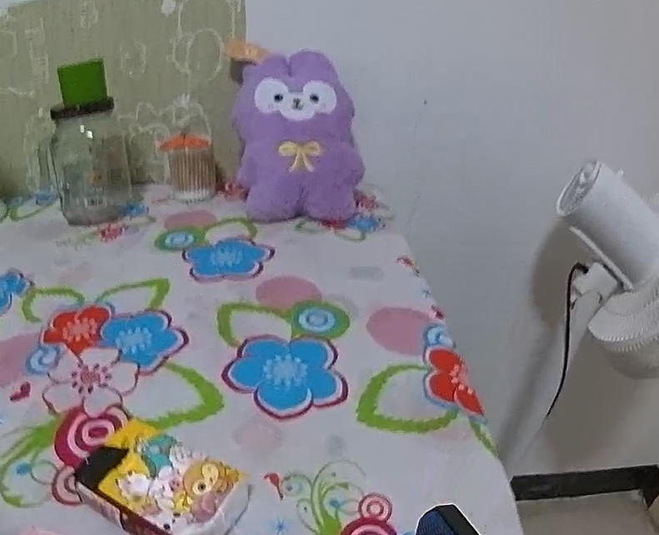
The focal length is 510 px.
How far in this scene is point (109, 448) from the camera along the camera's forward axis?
0.22m

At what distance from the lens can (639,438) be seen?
1022mm

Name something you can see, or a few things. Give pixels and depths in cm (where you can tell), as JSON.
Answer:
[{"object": "purple plush", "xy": [299, 135], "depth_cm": 53.5}, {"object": "yellow cartoon-printed pack", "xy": [166, 493], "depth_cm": 20.7}, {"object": "white floor fan", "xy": [656, 285]}]

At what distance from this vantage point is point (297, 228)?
534mm

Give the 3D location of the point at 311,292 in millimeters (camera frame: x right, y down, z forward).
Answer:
(-15, 21, 417)

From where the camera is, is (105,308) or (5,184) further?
(5,184)

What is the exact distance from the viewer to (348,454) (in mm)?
265

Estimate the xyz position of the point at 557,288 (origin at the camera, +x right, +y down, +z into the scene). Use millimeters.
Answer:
(385, 19, 802)

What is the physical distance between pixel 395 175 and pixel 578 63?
1.101 feet

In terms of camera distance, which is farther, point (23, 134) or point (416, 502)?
point (23, 134)

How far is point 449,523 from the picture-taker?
98 mm

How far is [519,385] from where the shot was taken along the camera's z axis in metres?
0.89

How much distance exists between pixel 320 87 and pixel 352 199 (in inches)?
5.36

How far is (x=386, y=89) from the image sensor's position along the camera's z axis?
64.4cm

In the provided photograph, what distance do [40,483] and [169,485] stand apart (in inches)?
3.20

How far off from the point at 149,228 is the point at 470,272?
1.583 ft

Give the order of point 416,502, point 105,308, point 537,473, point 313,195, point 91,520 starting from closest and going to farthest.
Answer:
1. point 91,520
2. point 416,502
3. point 105,308
4. point 313,195
5. point 537,473

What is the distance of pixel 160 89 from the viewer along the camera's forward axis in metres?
0.61
